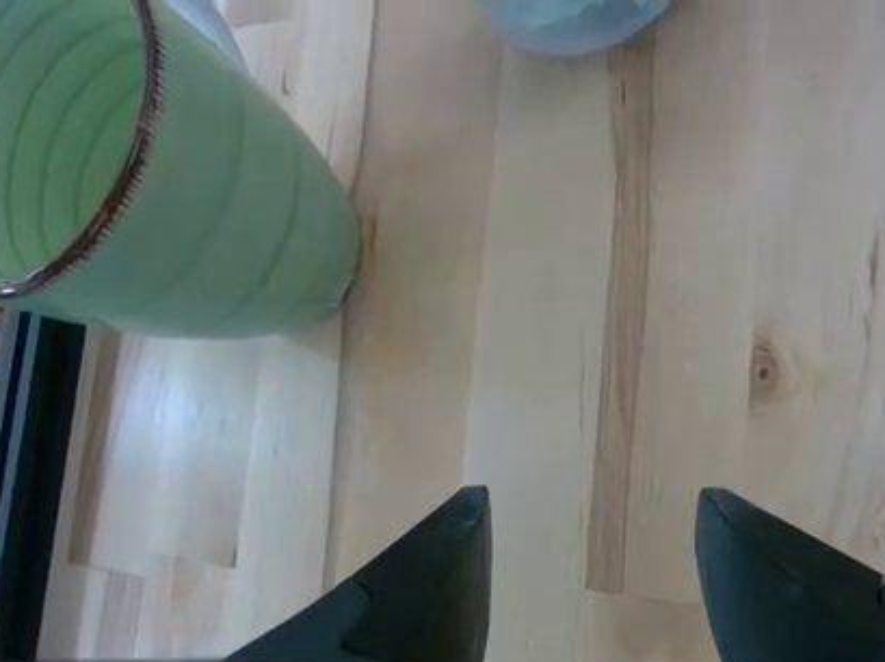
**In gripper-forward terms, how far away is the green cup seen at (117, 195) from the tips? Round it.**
6cm

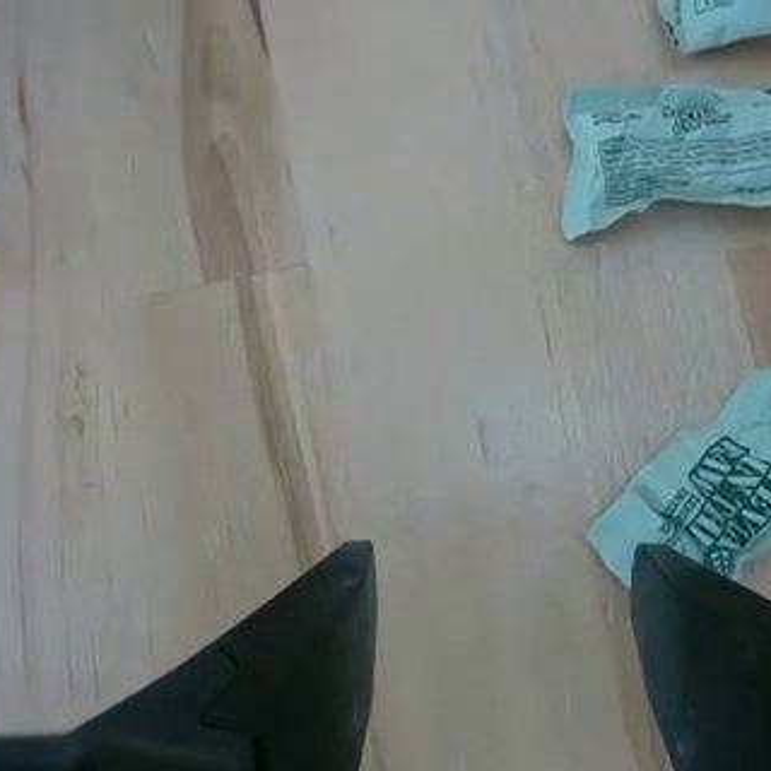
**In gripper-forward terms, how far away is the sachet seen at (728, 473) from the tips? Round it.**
5cm

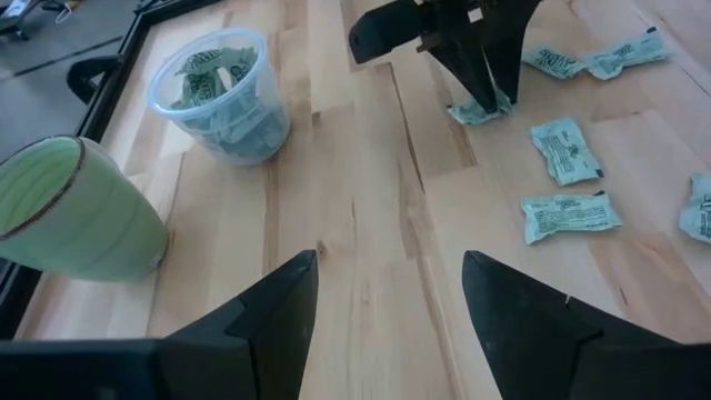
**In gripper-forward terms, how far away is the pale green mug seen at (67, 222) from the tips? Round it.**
11cm

